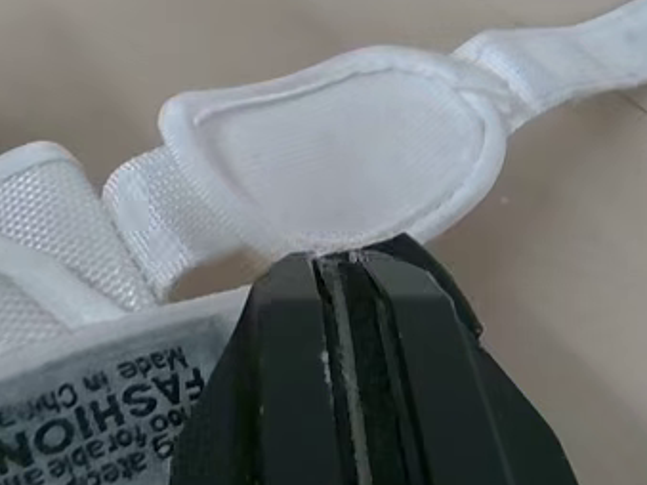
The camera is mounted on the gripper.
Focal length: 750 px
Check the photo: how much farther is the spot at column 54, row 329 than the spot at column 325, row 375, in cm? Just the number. 2.5
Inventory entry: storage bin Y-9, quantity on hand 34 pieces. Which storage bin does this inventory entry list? The entry lists storage bin Y-9.
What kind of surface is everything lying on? A plain beige or tan surface.
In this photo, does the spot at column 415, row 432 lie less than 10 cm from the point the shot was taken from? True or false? true
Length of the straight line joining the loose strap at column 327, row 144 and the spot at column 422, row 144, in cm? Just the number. 1.9
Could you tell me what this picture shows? A dark gripper is at the edge of a white padded fabric piece with straps, next to more white fabric bearing a grey printed label.
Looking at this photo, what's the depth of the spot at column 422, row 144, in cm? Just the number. 13.9
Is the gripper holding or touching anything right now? Its tips appear to be at the edge of the white padded fabric piece.
